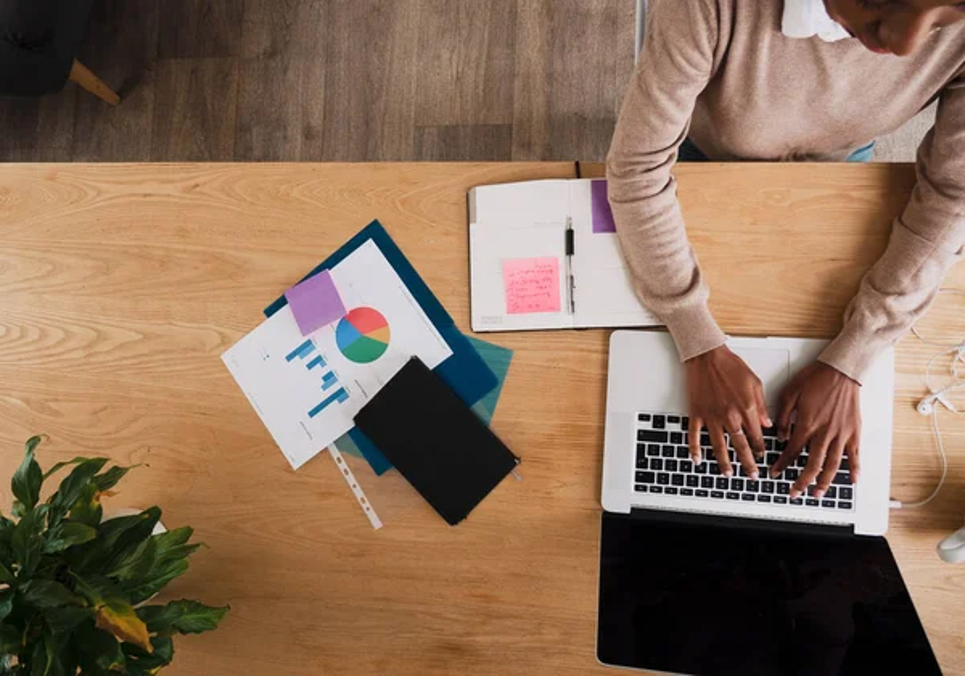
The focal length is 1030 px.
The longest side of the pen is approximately 0.4 feet.
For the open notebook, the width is 0.9 feet.
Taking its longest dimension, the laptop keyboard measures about 0.9 feet.
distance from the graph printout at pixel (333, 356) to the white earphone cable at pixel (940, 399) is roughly 2.5 feet
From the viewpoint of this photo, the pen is 4.4 feet away.
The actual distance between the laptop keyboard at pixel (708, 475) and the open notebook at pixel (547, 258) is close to 1.1 feet.
